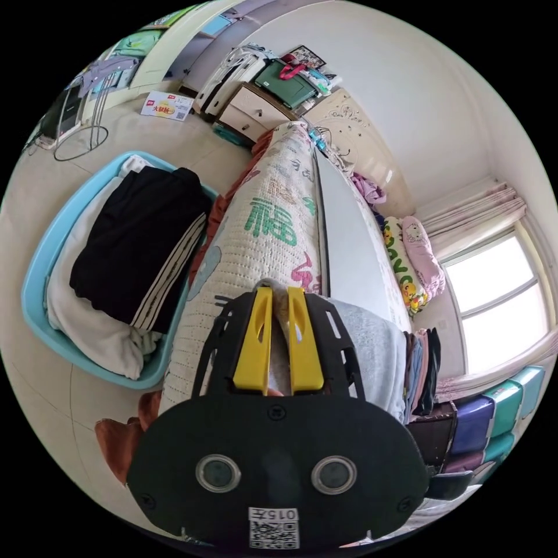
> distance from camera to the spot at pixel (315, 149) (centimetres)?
~83 cm
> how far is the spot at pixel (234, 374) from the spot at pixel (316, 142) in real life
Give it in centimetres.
~143 cm
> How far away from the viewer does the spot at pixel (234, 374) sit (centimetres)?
~6 cm
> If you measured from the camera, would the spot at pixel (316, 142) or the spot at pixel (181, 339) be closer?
the spot at pixel (181, 339)
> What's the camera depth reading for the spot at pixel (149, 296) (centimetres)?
~26 cm
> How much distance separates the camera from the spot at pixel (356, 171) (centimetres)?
~147 cm
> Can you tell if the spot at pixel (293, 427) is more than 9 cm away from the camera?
no
